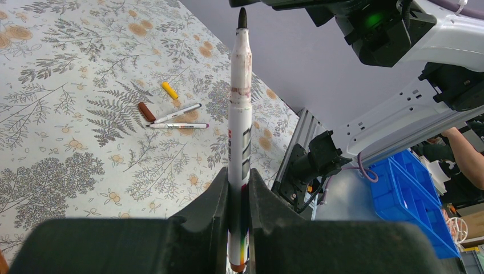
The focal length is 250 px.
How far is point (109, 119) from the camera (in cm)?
40.7
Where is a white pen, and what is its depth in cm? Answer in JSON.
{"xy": [197, 105], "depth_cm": 53.8}
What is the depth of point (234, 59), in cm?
8.9
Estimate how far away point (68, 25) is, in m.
0.452
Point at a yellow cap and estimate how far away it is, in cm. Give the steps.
Location: (165, 85)
Opposite edges: (163, 82), (177, 98)
Size in the image = √((177 − 163)² + (98 − 82)²) = 21 px
Physical size ≈ 4.4 cm
Distance = focal length × physical size / size in the image = 250 × 4.4 / 21 = 52.4 cm
